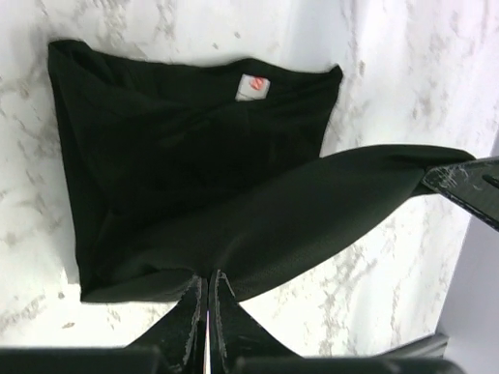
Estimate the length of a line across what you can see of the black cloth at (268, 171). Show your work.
Actual size ≈ 23.2 cm
Edges: (65, 171), (424, 171)
Apparent size = 424 - 65 = 359 px
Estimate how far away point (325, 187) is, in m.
0.209
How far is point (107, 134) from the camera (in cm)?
24.7
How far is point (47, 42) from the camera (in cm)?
22.2
